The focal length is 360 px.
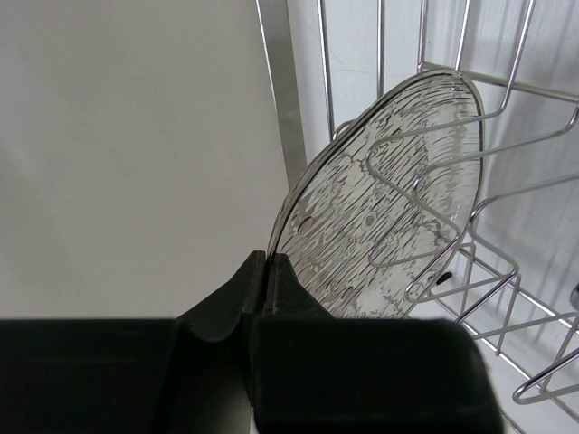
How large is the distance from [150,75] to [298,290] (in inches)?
12.97

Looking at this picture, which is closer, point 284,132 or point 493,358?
point 493,358

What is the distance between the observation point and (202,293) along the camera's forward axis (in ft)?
1.729

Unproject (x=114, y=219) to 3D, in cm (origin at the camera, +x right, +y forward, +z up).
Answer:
(-19.4, 40.8, 0.1)

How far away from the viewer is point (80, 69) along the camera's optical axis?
32.3 centimetres

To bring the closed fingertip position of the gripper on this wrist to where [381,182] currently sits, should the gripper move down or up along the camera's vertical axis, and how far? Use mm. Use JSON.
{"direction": "up", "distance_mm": 35}

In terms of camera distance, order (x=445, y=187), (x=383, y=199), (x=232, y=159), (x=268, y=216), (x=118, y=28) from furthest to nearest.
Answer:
1. (x=268, y=216)
2. (x=232, y=159)
3. (x=118, y=28)
4. (x=445, y=187)
5. (x=383, y=199)

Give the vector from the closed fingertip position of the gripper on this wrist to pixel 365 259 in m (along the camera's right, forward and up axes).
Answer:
(0.048, 0.034, -0.003)

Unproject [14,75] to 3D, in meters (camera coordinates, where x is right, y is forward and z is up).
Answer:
(-0.233, 0.304, 0.126)

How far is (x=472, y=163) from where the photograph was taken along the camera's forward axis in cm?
20.1

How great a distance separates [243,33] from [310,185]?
29.4 centimetres

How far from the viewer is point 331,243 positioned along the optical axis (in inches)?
6.52

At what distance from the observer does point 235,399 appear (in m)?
0.065

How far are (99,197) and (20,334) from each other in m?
0.398

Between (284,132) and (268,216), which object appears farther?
(268,216)

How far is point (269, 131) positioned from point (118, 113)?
17.1cm

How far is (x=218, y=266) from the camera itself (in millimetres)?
514

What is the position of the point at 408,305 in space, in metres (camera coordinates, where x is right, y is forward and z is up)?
(0.080, 0.224, -0.054)

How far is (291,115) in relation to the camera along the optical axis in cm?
43.8

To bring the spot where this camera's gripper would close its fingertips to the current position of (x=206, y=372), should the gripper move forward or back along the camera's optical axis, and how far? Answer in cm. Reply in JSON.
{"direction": "back", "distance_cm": 9.9}

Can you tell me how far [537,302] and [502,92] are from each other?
0.129m

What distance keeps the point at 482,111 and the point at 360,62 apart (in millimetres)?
129

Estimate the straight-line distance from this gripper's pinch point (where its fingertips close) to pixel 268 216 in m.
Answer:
0.358

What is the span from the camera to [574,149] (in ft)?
0.545

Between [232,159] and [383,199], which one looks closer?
[383,199]

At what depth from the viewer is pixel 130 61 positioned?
13.29 inches

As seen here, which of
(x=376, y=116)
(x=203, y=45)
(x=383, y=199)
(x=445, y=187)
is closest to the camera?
(x=376, y=116)
